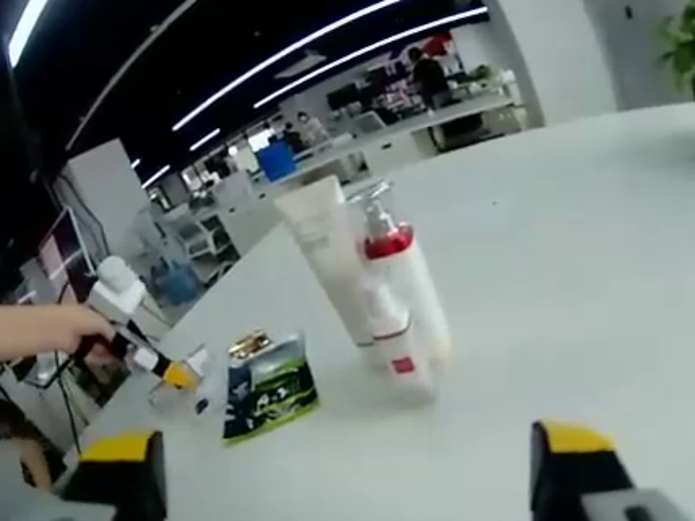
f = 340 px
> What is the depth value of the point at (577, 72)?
The distance from the camera to the point at (577, 72) is 1854 mm.
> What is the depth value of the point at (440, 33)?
The distance from the camera to the point at (440, 33) is 4533 mm.
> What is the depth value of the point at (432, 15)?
The distance from the camera to the point at (432, 15) is 4344 mm.
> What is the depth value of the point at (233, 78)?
The distance from the camera to the point at (233, 78) is 4448 mm.
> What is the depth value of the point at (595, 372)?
The distance from the camera to the point at (595, 372) is 199 mm.
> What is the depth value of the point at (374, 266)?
The distance from the camera to the point at (374, 266) is 262 mm.
